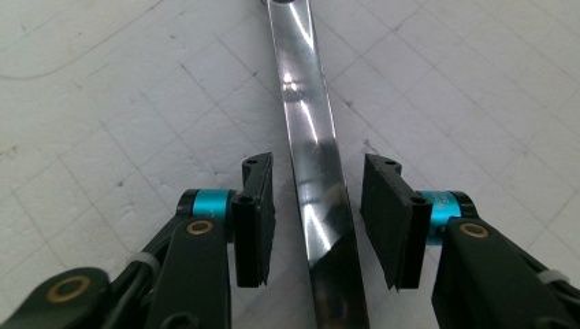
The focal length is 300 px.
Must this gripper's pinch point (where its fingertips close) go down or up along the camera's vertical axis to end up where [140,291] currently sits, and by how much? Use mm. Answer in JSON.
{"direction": "down", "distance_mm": 18}

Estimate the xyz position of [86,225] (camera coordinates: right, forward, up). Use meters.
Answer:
(-0.074, 0.107, -0.022)

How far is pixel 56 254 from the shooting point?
104 mm

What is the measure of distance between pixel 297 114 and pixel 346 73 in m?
0.034

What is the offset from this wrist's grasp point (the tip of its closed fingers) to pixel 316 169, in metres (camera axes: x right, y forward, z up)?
(-0.001, -0.019, 0.006)

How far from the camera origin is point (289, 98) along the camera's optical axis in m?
0.110

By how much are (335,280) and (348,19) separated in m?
0.108

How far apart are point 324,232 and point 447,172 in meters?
0.061

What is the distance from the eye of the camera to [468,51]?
0.127 m

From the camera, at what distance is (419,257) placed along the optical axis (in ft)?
0.231

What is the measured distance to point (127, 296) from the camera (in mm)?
56

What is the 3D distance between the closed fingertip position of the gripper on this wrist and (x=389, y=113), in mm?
42

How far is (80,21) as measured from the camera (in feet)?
0.420

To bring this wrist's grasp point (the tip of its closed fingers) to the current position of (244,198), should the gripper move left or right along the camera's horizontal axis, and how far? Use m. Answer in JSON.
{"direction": "left", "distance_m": 0.021}

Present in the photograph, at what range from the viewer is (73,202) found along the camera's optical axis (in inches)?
4.28

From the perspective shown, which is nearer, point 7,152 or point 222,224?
point 222,224

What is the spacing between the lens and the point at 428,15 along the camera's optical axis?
0.131 metres

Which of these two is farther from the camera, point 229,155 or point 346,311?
point 229,155

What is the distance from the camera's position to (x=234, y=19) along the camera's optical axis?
0.423 feet

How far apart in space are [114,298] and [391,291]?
8.5 cm

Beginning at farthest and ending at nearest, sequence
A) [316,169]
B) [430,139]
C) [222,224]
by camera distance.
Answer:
[430,139] → [316,169] → [222,224]

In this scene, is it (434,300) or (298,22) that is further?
(298,22)

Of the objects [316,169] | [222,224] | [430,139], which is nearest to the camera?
[222,224]

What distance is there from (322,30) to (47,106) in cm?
11.7

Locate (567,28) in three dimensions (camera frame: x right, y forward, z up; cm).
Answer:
(12.1, 13.0, 6.0)

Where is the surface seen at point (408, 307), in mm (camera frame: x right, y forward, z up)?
(41, 101, -49)

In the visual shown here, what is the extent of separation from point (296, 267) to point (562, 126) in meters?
0.120
